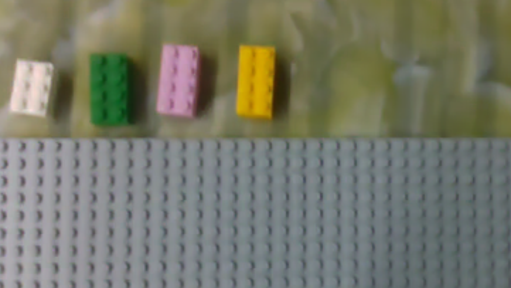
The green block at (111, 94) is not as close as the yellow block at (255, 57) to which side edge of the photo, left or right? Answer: right
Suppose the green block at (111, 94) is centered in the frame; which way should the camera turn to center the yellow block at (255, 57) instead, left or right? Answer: right
